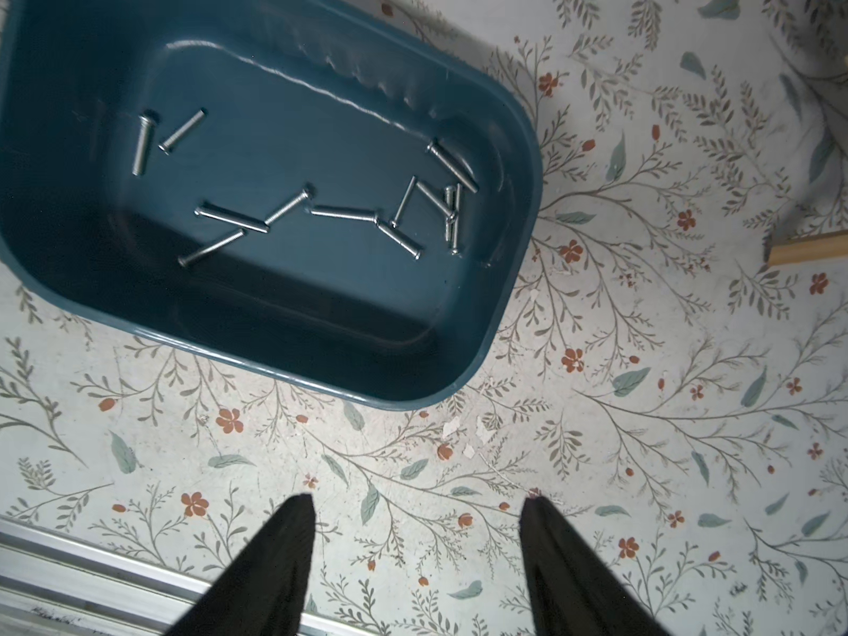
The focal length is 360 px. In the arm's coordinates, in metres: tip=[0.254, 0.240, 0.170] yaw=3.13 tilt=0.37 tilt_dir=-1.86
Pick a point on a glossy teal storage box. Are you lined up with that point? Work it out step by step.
Glossy teal storage box: pixel (65, 55)
Where the gripper would land: (403, 382)
Error right in the picture ≈ -0.162 m
Error up in the picture ≈ 0.154 m
Picture right, in the arm's axes = (cos(yaw), sin(yaw)) = (cos(3.13), sin(3.13)) = (-1.000, 0.012)
Picture up, in the arm's axes = (-sin(yaw), cos(yaw)) = (-0.012, -1.000)
Move = error right × picture right + error up × picture up = -0.162 × (-1.000, 0.012) + 0.154 × (-0.012, -1.000) = (0.160, -0.156) m
Goal = tip + move = (0.254, 0.240) + (0.160, -0.156) = (0.414, 0.084) m
Length of the move = √(0.160² + (-0.156)²) = 0.223 m
Lined up (within 0.02 m)? 0.223 ≥ 0.02, so no
